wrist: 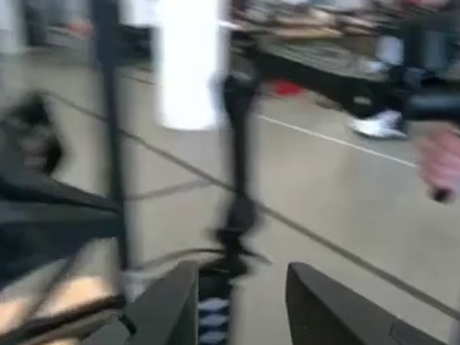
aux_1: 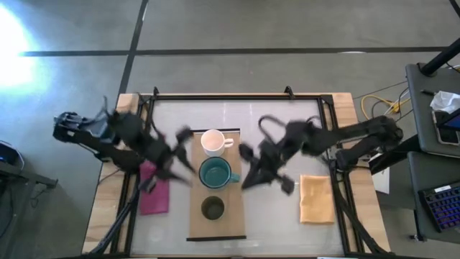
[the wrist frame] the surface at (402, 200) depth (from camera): 2.9 metres
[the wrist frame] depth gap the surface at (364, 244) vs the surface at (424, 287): 0.3 metres
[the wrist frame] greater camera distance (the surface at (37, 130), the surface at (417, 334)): the surface at (37, 130)
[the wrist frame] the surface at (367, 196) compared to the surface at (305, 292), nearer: the surface at (305, 292)
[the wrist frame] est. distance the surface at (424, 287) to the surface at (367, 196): 1.0 metres
